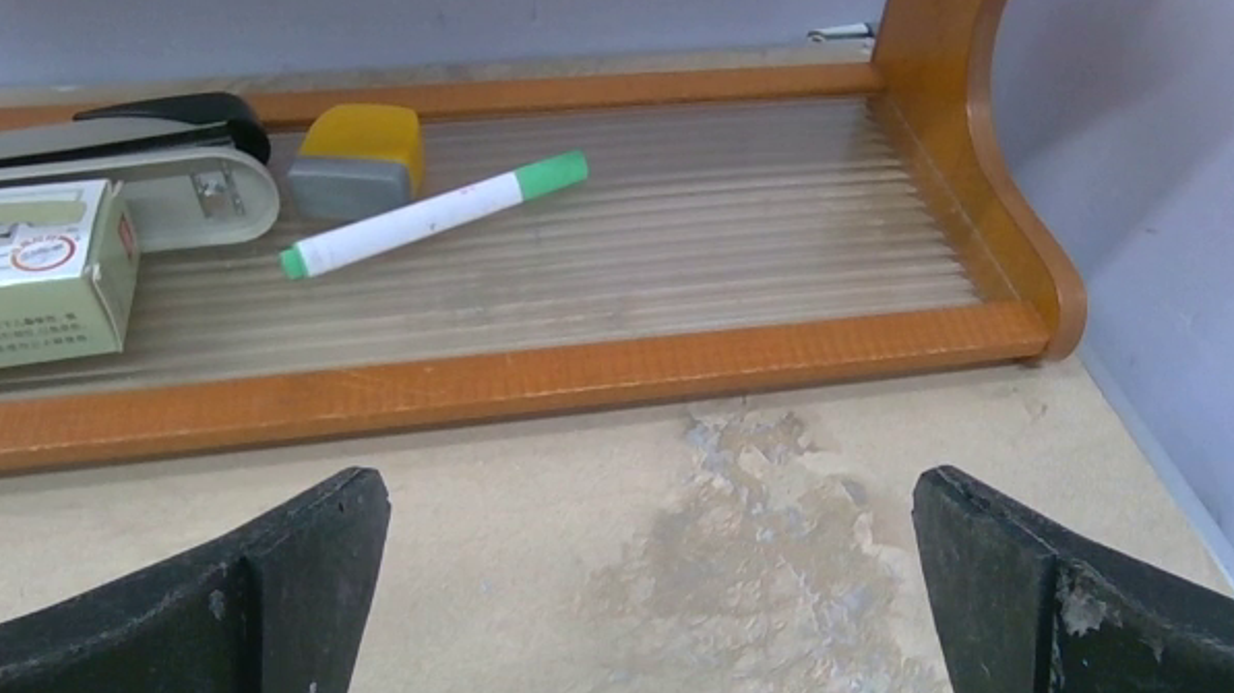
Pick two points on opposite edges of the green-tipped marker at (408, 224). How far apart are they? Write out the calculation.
Real size ≈ 12.2 cm
Edges: (281, 267), (585, 166)
Size in the image = √((585 − 281)² + (267 − 166)²) = 320 px
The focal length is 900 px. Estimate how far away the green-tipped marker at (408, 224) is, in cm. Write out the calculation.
Distance = focal length × real size ÷ size in the image = 900 × 12.2 ÷ 320 = 34.3 cm
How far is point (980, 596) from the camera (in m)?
0.12
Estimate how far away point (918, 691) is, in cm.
25.4
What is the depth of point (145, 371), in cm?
29.2
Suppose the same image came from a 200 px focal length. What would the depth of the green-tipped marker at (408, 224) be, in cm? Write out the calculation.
Distance = focal length × real size ÷ size in the image = 200 × 12.2 ÷ 320 = 7.6 cm
